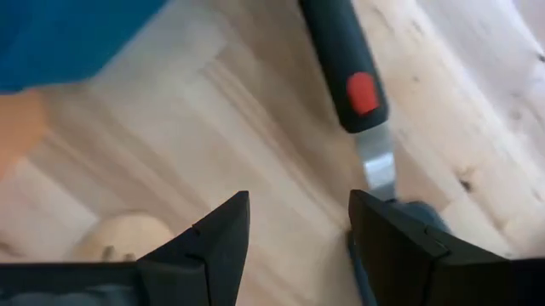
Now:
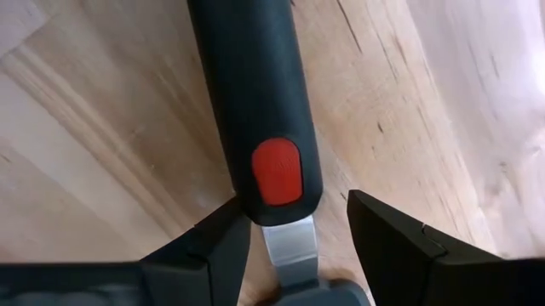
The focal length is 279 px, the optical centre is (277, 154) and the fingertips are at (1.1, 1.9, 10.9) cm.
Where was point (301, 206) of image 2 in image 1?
[378, 114]
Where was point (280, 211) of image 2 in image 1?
[366, 118]
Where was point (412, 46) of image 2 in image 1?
[425, 24]
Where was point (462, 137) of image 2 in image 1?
[477, 77]
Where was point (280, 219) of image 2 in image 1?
[367, 124]
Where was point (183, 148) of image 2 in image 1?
[295, 107]
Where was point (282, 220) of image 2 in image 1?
[368, 125]
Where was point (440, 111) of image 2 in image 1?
[455, 62]
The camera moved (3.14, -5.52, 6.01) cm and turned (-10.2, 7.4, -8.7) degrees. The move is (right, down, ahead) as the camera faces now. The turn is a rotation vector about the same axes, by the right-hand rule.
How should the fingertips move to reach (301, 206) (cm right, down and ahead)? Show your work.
In image 1: (378, 114)
Lens distortion: small
Corrected for the turn = (378, 114) rotated by (10.2, -7.4, 8.7) degrees = (350, 78)
Parallax in y = 78 − 206 = -128 px
Pixels from centre = 78 − 154 = -76 px
Depth = (focal length × move down − pixels from centre × move ahead) ÷ parallax = (279 × (-5.52) − (-76) × 6.01) ÷ (-128) = (-1540.08 − (-456.76)) ÷ (-128) = -1083.32 ÷ (-128) = 8.5 cm
Right of the camera = (x − centre x) × depth ÷ focal length = (301 − 277) × 8.5 ÷ 279 = 0.7 cm
Down from the camera = (y − centre y) × depth ÷ focal length = (206 − 154) × 8.5 ÷ 279 = 1.6 cm
From the fingertips = (right, down, depth) − fingertips = (0.7, 1.6, 8.5) − (1.1, 1.9, 10.9) = (-0.4, -0.3, -2.4) cm
Would closing now pinch that exact spot? maybe
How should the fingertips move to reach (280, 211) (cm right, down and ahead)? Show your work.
In image 1: (366, 118)
Lens distortion: small
Corrected for the turn = (366, 118) rotated by (10.2, -7.4, 8.7) degrees = (338, 79)
Parallax in y = 79 − 211 = -132 px
Pixels from centre = 79 − 154 = -75 px
Depth = (focal length × move down − pixels from centre × move ahead) ÷ parallax = (279 × (-5.52) − (-75) × 6.01) ÷ (-132) = (-1540.08 − (-450.75)) ÷ (-132) = -1089.33 ÷ (-132) = 8.3 cm
Right of the camera = (x − centre x) × depth ÷ focal length = (280 − 277) × 8.3 ÷ 279 = 0.1 cm
Down from the camera = (y − centre y) × depth ÷ focal length = (211 − 154) × 8.3 ÷ 279 = 1.7 cm
From the fingertips = (right, down, depth) − fingertips = (0.1, 1.7, 8.3) − (1.1, 1.9, 10.9) = (-1.0, -0.2, -2.6) cm
Would closing now pinch that exact spot? maybe
